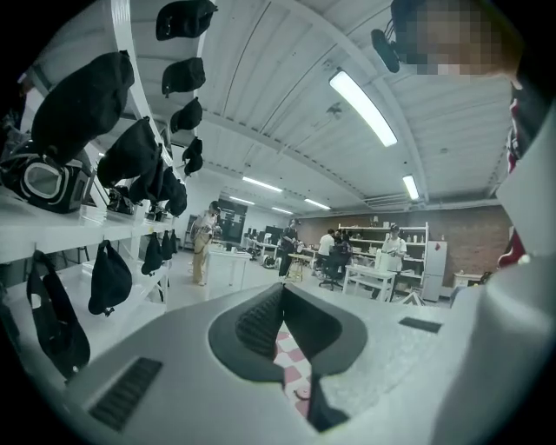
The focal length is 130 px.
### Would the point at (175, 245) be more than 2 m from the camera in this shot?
no

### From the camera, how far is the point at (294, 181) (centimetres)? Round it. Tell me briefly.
The distance from the camera to the point at (294, 181) is 386 cm.

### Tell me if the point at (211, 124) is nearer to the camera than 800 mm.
no

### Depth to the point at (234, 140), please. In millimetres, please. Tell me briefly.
Measured from the camera, the point at (234, 140) is 2395 mm away.

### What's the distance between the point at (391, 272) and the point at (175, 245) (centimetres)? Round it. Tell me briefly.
The point at (175, 245) lies at a distance from the point at (391, 272) of about 313 cm.

